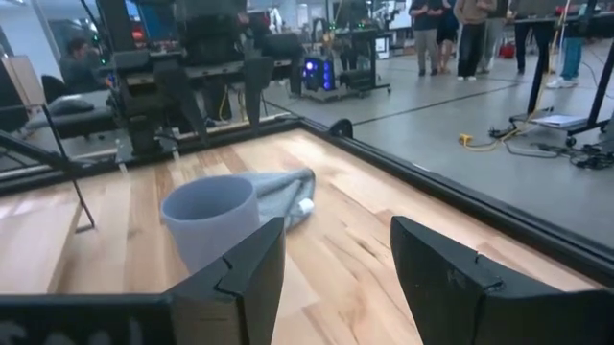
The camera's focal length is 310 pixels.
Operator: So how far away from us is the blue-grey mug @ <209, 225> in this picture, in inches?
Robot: 10.3 inches
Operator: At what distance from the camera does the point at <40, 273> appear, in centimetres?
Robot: 29.6 centimetres
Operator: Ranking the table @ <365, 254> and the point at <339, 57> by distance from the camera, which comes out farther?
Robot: The point at <339, 57>
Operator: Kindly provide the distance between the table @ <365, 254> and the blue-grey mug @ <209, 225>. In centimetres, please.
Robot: 17.8 centimetres
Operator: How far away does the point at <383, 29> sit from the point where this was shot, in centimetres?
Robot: 489.4 centimetres
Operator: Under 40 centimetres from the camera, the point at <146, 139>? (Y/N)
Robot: N
